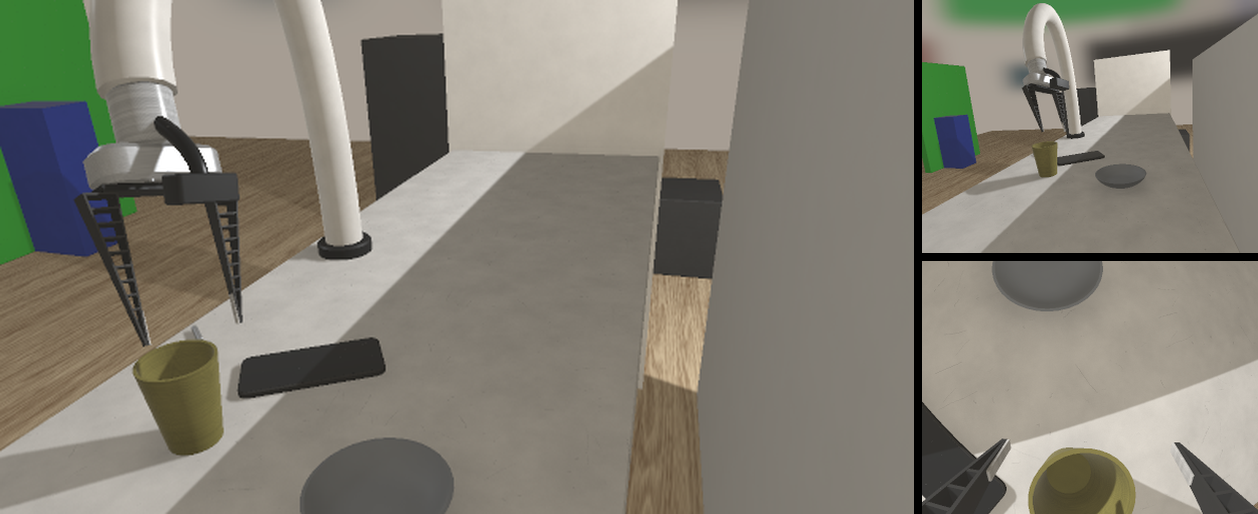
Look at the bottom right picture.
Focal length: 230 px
Input: How much distance lies between the phone at <928, 450> and the surface at <1121, 280>, point to point in metres? Answer in a sentence.
Output: The phone at <928, 450> and the surface at <1121, 280> are 0.284 metres apart.
Input: How much distance lies between the cup at <1081, 497> and the bowl at <1047, 268>, point to point in metres? Answer in a sentence.
Output: The cup at <1081, 497> and the bowl at <1047, 268> are 0.243 metres apart.
Input: How much distance lies between the surface at <1143, 491> and the surface at <1203, 393>, point to point in metres? Answer in a sentence.
Output: The surface at <1143, 491> and the surface at <1203, 393> are 0.135 metres apart.
